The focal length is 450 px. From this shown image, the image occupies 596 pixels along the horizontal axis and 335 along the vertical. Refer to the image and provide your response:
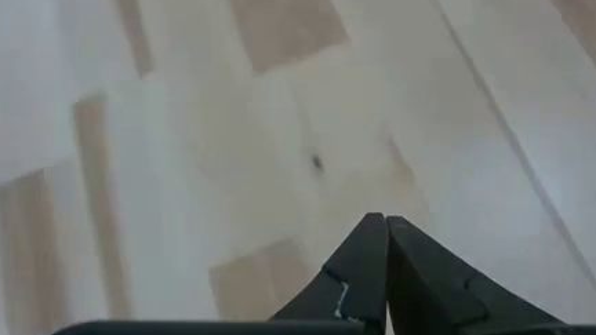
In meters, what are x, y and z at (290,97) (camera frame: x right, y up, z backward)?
(-0.003, 0.031, -0.197)

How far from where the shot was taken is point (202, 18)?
0.22 metres

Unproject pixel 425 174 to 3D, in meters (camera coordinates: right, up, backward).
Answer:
(0.051, -0.003, -0.173)

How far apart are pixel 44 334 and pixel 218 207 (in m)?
0.09

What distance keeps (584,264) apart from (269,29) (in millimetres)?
163

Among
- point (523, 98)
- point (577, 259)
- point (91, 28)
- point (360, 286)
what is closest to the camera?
point (360, 286)

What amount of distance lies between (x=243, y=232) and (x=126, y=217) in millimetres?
53

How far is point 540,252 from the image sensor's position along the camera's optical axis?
0.15 meters

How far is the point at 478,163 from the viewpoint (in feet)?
0.56

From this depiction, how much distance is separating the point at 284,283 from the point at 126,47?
140 mm

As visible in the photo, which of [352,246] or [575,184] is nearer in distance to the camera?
[352,246]

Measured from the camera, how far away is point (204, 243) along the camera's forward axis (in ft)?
0.61

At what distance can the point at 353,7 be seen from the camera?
20.3cm

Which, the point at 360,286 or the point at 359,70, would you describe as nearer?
the point at 360,286

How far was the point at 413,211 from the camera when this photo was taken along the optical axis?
17.0cm

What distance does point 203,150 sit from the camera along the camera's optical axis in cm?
19.9

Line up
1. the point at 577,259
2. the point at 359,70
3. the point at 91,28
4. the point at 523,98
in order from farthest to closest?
1. the point at 91,28
2. the point at 359,70
3. the point at 523,98
4. the point at 577,259

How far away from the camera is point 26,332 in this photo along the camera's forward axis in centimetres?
19.2

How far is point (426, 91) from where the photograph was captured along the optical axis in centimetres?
18.3

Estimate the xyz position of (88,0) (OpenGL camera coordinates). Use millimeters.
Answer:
(-108, 87, -241)

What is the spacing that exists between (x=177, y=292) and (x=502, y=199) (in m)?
0.13

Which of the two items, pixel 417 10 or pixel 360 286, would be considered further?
pixel 417 10

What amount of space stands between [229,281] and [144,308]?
0.04 m
